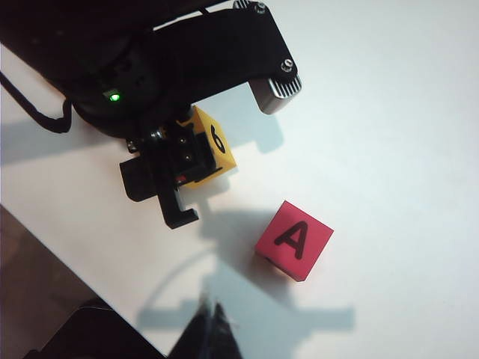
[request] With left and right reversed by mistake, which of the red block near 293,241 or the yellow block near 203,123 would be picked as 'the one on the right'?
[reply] the yellow block
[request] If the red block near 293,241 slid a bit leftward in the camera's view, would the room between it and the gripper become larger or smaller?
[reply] smaller
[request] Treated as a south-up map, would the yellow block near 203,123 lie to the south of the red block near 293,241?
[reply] yes
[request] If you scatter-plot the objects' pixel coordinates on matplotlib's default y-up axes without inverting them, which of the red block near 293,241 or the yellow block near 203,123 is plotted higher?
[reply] the red block
